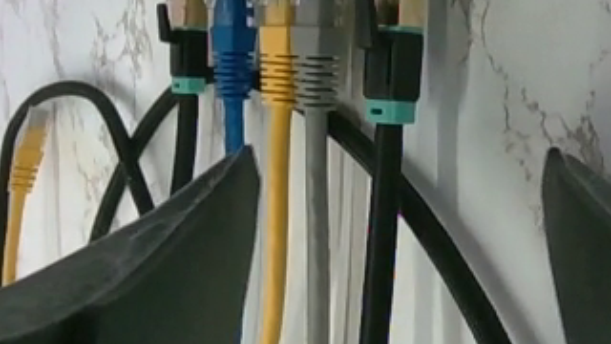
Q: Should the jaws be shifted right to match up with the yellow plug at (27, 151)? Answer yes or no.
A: No.
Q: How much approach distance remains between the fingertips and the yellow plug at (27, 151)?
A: 13 centimeters.
